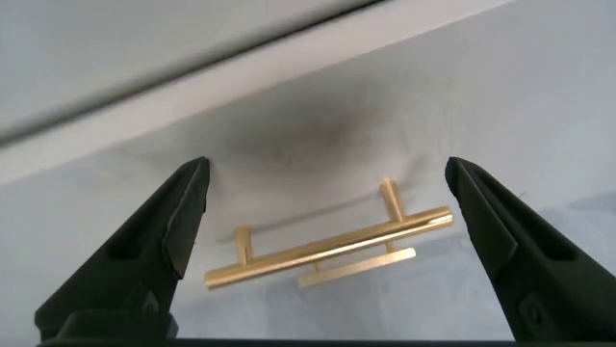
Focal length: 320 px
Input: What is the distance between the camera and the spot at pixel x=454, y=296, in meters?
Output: 0.540 m
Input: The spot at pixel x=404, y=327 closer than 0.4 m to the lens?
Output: no
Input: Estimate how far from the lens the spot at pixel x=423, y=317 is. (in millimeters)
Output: 548 mm
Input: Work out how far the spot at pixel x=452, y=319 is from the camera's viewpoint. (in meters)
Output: 0.536 m
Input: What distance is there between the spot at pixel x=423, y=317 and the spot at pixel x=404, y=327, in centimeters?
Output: 4.1 cm
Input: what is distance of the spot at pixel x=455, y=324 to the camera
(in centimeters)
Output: 53.5 cm
